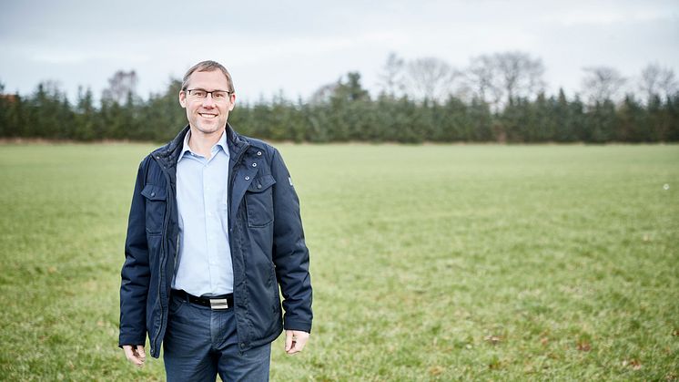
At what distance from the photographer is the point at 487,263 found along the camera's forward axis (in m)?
6.99

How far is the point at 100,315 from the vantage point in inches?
193

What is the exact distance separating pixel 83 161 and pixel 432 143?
39.1 meters

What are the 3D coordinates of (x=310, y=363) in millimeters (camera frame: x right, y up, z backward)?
(-241, -1445, -3957)

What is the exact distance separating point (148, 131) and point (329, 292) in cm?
4742

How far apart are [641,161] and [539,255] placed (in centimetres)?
2418

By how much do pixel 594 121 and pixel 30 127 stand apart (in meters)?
58.6

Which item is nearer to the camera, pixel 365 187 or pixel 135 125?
pixel 365 187

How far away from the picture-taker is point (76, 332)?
4438 mm

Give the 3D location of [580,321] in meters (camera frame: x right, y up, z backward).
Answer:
(2.44, -1.32, -4.77)

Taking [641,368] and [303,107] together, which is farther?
[303,107]

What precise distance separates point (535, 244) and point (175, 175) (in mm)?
7326

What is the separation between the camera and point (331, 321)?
4.84 meters

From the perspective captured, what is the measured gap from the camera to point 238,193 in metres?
2.05

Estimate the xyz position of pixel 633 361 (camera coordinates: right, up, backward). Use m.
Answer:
(2.46, -1.42, -3.93)

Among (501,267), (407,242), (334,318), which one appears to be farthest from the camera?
(407,242)

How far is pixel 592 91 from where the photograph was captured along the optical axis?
58750 mm

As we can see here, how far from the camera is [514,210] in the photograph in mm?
11570

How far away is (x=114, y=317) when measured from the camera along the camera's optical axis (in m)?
4.85

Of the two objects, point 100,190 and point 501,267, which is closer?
point 501,267

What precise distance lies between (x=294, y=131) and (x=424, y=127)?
15.1 meters

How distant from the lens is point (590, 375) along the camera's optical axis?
3.70 m

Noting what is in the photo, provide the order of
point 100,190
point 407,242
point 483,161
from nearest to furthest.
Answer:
point 407,242
point 100,190
point 483,161
